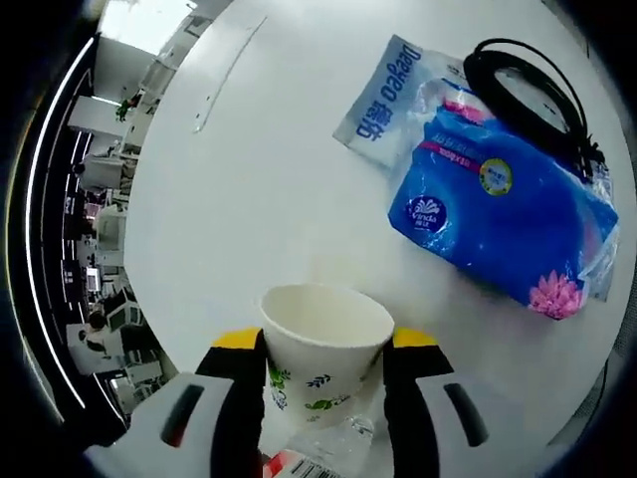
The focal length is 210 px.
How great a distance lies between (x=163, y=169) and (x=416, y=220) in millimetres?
450

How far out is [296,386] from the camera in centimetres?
7.9

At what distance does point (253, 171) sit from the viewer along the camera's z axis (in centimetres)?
18.2

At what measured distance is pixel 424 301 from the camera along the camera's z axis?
113 millimetres

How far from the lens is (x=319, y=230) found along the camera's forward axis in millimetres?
147

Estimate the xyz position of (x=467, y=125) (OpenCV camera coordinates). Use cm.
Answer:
(6.0, -4.7, 6.4)

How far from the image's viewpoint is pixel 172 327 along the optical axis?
27.3cm

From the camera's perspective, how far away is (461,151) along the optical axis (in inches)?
3.06

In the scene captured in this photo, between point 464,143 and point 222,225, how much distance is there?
8.42 inches

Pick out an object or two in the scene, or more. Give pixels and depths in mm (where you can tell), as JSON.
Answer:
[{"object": "smaller clear-and-blue packet", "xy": [391, 98]}, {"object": "white desk", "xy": [259, 179], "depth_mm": 178}, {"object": "blue tissue pack", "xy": [502, 214], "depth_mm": 75}, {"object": "coiled black cable", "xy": [532, 89]}, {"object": "paper cup", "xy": [326, 343], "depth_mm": 72}]

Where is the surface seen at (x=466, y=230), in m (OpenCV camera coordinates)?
(0.069, -0.003, 0.086)

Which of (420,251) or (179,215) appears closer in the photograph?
(420,251)

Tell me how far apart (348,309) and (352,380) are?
0.038m

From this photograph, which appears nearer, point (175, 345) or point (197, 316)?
point (197, 316)

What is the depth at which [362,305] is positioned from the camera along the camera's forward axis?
0.111 meters

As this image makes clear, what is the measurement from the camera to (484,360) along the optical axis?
89mm

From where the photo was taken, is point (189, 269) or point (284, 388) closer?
point (284, 388)

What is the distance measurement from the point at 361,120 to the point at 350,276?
0.099m
